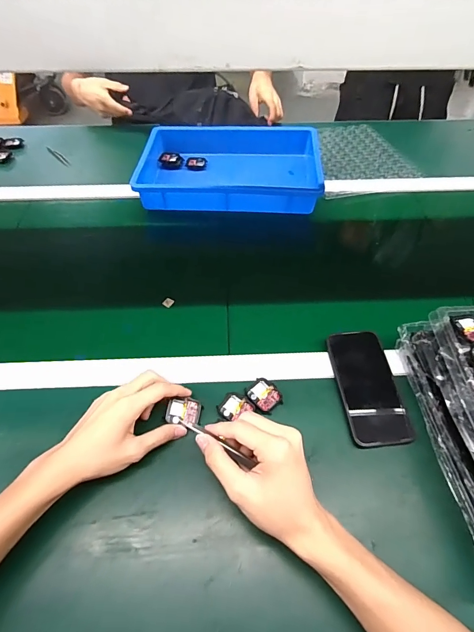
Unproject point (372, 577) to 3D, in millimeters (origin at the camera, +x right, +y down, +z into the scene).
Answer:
(121, 234, 317)

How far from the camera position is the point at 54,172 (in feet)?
2.843

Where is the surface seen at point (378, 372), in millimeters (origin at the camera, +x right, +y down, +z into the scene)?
(194, 78, 485)

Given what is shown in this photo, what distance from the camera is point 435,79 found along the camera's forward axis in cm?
113.8

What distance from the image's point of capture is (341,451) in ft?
1.445

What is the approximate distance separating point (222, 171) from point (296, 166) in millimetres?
168

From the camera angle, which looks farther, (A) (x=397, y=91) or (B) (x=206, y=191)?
(A) (x=397, y=91)

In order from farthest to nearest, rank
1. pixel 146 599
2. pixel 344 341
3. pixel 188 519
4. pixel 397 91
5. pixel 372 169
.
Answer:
pixel 397 91
pixel 372 169
pixel 344 341
pixel 188 519
pixel 146 599

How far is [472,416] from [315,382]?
0.595ft

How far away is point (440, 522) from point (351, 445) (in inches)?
4.71

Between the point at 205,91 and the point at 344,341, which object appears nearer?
the point at 344,341

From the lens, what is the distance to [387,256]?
4.345 ft

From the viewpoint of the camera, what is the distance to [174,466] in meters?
0.438

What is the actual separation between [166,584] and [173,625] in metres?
0.034

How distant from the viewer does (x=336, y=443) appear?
0.446 metres

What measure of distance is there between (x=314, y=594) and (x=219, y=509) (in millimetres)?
125

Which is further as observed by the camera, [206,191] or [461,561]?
[206,191]

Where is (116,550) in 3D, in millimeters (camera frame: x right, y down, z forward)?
(-130, 253, 383)

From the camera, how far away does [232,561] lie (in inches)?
14.72

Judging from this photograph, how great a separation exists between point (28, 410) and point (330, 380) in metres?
0.410

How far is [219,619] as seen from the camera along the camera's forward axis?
348mm

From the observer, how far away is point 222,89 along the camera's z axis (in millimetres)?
833

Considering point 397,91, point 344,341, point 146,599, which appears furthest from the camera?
point 397,91
